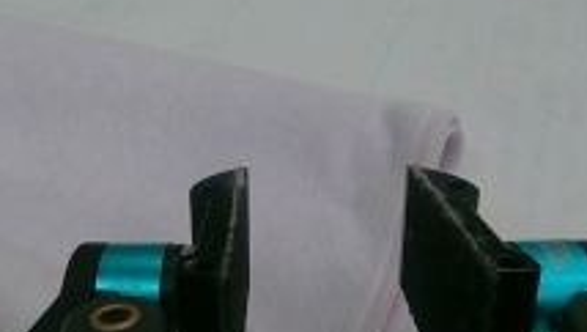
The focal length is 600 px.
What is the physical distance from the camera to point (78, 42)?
258mm

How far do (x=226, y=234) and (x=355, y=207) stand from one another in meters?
0.109

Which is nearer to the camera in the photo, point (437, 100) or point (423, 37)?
point (437, 100)

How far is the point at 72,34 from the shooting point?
0.262 meters

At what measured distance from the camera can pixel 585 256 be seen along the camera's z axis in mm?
76

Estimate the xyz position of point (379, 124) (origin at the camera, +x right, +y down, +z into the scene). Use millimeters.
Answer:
(29, -14, 208)

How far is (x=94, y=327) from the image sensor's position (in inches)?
2.60

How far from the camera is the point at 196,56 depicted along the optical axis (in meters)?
0.246

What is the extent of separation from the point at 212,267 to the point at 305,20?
0.640 feet

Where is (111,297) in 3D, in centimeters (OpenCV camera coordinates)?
(-2.3, 1.6, 7.2)

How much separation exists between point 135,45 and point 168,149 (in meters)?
0.067

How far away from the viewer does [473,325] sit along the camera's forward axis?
0.239ft

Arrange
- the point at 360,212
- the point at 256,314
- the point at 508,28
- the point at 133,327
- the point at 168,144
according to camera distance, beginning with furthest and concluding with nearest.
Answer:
the point at 508,28
the point at 168,144
the point at 360,212
the point at 256,314
the point at 133,327

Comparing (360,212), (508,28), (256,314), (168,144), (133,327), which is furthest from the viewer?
(508,28)

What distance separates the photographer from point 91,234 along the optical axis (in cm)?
18.8

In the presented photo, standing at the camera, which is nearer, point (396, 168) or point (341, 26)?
point (396, 168)

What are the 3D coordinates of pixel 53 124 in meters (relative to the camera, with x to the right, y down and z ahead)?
(-0.092, -0.016, 0.224)

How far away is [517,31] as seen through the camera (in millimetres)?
242

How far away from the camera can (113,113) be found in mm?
225

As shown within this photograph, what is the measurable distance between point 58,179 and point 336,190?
0.096 metres

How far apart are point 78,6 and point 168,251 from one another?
228 mm

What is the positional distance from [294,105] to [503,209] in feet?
0.268

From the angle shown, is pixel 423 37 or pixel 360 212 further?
pixel 423 37
